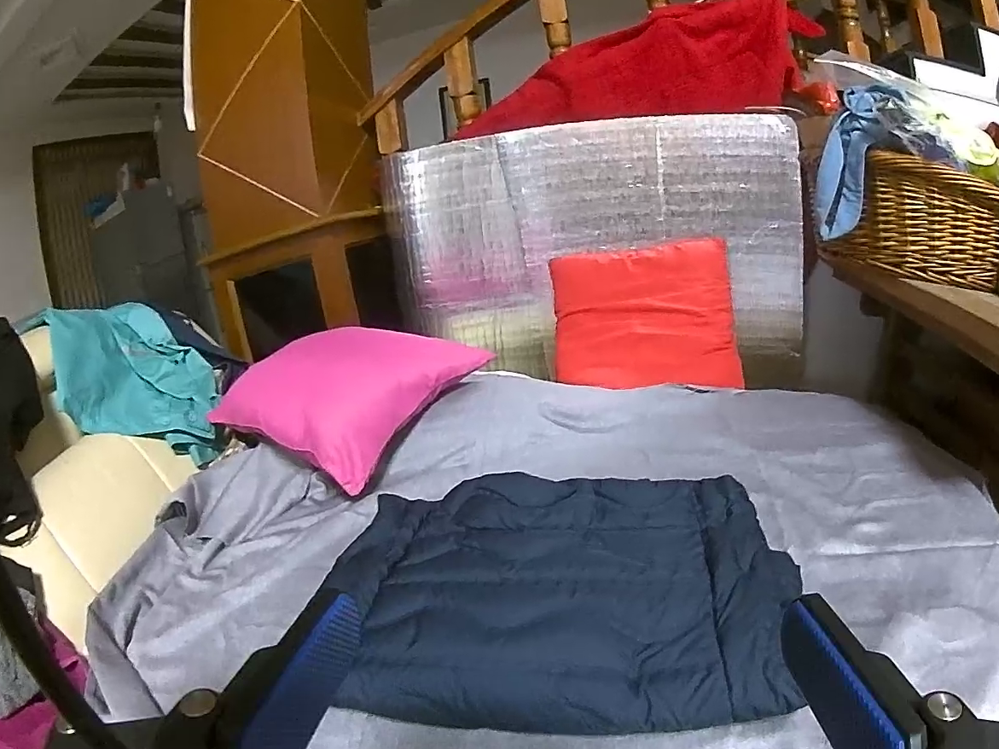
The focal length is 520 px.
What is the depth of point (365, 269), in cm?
113.4
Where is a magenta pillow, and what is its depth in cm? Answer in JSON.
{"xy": [345, 403], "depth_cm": 75.4}
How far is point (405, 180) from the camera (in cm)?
110.1
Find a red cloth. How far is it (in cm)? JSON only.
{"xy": [660, 62], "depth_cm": 91.4}
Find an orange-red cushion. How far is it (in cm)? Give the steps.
Position in the image: (643, 318)
Endpoints: (555, 320), (733, 313)
Span in the image = sqrt((733 - 555)**2 + (320 - 313)**2) = 178 px
Physical span ~ 38.2 cm
Depth = focal length * physical span / span in the image = 520 * 38.2 / 178 = 111.6 cm
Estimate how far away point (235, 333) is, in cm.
111.9
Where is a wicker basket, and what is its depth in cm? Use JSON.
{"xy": [925, 224], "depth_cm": 62.4}
